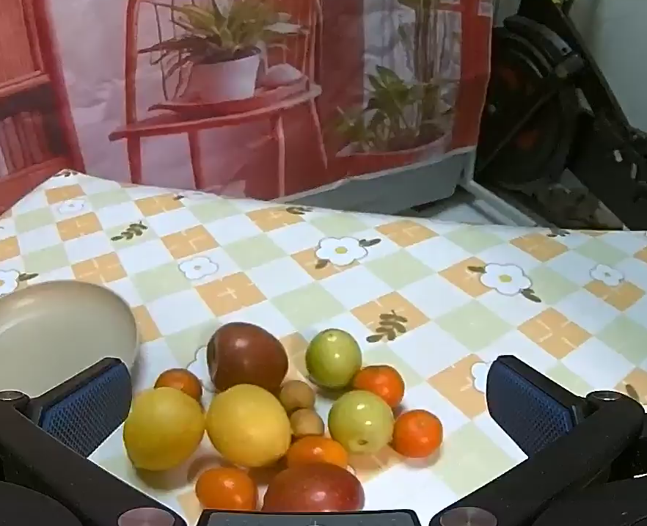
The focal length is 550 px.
In this image, the point at (513, 269) is behind the plate at (39, 344) by roughly 0.102m.
From the lens, the point at (587, 150) is about 1.307m away.
The depth of the exercise bike at (613, 102) is 1.157m.
The point at (328, 318) and the exercise bike at (613, 102) are 1.043m apart.
In this image, the depth of the point at (559, 360) is roughly 0.460m.
From the look of it, the point at (166, 157) is 1.069m from the camera.
The camera depth at the point at (262, 265) is 0.588m.
